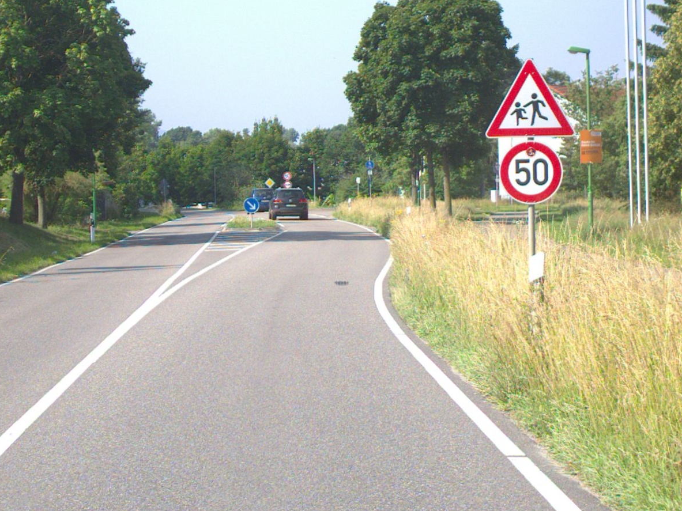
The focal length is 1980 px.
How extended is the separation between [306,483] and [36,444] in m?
2.20

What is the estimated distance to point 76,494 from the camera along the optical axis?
389 inches

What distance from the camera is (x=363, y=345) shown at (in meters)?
19.0

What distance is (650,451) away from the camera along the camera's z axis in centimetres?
995

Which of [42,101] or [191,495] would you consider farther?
[42,101]

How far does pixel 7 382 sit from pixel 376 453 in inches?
195

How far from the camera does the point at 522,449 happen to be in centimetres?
1185

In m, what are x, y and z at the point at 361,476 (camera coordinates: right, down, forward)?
(0.11, 1.18, 10.61)

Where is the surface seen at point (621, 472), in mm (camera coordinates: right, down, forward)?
(1421, 1091, 10075)

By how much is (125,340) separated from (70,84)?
42453 mm

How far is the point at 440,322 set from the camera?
21.3m

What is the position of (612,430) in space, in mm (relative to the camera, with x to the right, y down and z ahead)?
(1464, 940, 10721)

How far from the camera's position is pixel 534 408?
13569 millimetres

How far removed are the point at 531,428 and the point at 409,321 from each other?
9972 mm

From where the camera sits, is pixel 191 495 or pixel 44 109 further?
pixel 44 109

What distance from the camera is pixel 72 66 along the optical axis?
66296 millimetres

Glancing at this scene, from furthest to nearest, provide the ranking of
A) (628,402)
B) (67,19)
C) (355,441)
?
(67,19) → (355,441) → (628,402)

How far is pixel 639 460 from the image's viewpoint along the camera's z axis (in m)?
9.99

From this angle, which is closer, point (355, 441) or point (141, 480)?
point (141, 480)

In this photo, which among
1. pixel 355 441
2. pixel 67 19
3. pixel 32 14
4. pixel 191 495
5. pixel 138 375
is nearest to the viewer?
pixel 191 495

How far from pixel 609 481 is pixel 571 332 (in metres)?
3.16

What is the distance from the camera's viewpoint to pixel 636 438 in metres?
10.2

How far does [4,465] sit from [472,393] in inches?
198
